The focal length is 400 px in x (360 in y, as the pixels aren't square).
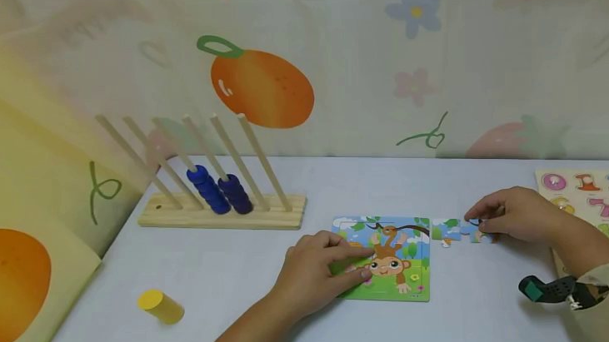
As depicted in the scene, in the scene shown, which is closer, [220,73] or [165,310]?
[165,310]

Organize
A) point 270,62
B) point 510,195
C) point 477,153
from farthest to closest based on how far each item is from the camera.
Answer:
point 477,153
point 270,62
point 510,195

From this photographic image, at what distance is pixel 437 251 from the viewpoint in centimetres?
54.3

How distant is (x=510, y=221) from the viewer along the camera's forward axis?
0.48 meters

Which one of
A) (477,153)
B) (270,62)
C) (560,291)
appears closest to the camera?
(560,291)

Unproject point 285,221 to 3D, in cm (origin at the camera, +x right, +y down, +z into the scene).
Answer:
(-2.8, 8.7, 63.7)

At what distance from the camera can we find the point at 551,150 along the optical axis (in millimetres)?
619

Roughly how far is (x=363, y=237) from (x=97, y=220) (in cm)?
41.7

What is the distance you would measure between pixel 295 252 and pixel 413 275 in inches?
6.40

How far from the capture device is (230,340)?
0.46m

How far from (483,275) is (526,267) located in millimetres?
63

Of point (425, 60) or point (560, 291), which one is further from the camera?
point (425, 60)

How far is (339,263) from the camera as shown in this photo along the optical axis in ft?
1.87

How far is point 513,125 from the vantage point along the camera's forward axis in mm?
603

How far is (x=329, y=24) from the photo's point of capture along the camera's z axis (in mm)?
526

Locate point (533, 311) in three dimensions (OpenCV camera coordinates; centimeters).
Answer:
(28.8, 19.8, 45.6)

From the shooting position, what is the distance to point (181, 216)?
0.69 m

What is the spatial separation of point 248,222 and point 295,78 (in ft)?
0.83

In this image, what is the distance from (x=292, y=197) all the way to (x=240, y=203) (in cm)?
8.2

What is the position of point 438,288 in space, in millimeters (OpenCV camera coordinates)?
(177, 174, 503)

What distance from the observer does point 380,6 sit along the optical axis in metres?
0.49

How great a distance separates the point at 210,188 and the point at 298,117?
0.18 meters

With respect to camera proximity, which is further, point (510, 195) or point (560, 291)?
point (510, 195)
